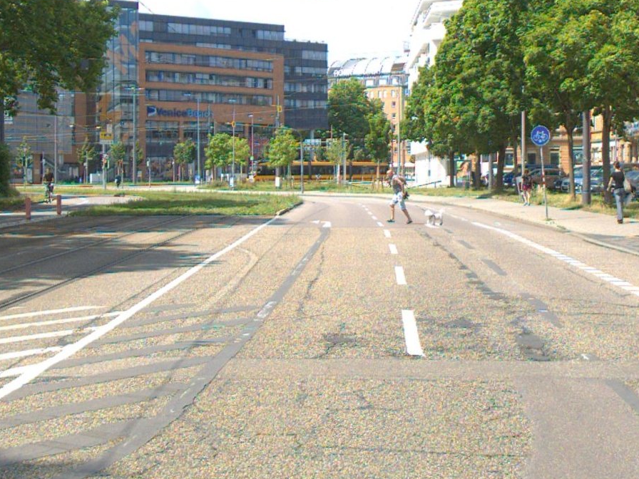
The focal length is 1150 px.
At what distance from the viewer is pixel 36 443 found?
679 cm

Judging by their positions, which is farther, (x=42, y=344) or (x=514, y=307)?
(x=514, y=307)

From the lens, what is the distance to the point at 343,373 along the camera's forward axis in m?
9.18

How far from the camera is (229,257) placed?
21534mm

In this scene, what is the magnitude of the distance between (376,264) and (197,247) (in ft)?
20.2

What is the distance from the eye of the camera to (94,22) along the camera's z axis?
55.9 m

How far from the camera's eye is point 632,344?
10.9 m

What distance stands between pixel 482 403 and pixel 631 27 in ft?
89.2

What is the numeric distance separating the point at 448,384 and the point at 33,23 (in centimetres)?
4171

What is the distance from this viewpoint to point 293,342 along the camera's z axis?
10939mm

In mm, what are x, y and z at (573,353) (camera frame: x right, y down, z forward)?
(2306, 990, 10486)

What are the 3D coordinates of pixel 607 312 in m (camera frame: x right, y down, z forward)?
(3.34, 0.81, 13.36)

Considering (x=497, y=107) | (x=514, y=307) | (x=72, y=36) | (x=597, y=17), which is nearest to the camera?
(x=514, y=307)

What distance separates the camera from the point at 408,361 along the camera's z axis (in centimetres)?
975

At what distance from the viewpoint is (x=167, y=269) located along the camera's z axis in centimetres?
1912

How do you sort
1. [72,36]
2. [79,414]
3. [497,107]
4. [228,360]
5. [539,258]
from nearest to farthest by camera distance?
1. [79,414]
2. [228,360]
3. [539,258]
4. [72,36]
5. [497,107]

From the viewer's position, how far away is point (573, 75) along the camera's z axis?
38051 mm

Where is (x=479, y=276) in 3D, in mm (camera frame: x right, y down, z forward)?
(2479, 545, 17836)

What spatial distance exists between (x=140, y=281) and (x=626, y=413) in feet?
34.2

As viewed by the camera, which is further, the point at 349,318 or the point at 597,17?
the point at 597,17

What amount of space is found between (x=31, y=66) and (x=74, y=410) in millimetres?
44686

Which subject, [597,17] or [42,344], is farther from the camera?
[597,17]

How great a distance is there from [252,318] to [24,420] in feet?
17.9
